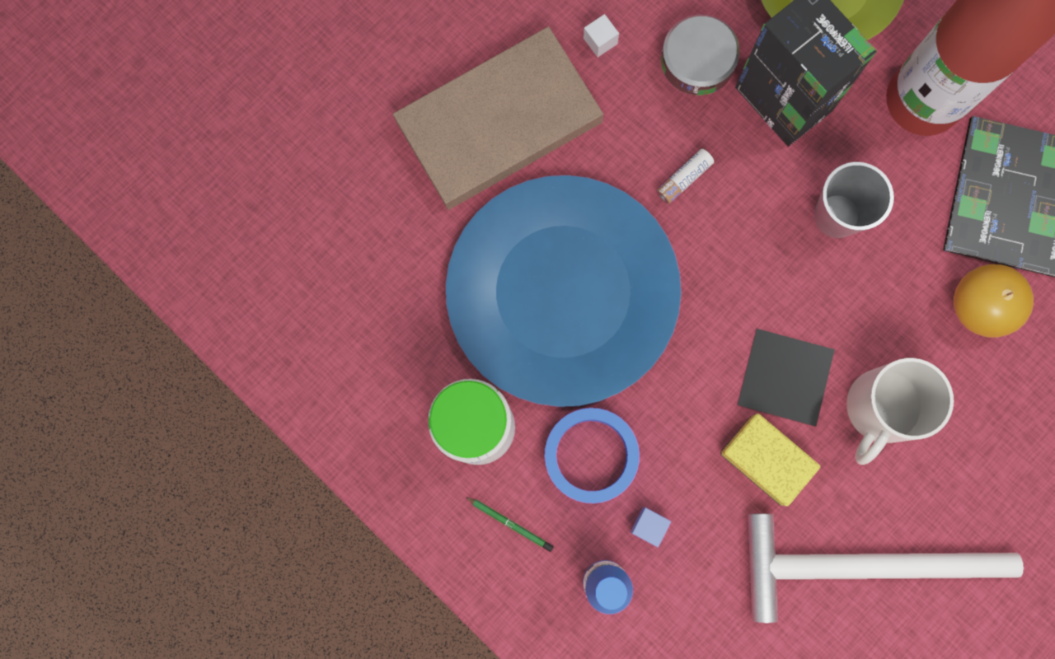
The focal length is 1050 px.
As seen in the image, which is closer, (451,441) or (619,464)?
(451,441)

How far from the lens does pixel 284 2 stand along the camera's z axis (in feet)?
4.008

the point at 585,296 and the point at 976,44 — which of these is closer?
the point at 976,44

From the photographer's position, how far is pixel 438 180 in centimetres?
115.5

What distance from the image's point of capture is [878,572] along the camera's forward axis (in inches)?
42.77

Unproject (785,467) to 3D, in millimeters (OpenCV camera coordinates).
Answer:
(271, 145, 1095)

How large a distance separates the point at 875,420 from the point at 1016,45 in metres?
0.377

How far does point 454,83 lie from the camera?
117.1cm

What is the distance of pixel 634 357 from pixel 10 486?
4.775ft

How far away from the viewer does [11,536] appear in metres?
2.013

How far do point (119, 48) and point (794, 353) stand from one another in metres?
0.848

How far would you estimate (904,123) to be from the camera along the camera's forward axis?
1172 mm

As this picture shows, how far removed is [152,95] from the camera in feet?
3.964

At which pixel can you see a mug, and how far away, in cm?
(899, 404), 113.2 cm

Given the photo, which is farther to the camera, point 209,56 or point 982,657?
point 209,56

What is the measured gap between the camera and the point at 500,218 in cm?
116.4

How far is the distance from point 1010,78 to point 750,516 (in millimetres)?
582

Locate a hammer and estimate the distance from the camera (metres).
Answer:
[855,567], 1.086 metres

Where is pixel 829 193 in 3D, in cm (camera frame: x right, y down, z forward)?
(33.3, -15.0, 115.4)
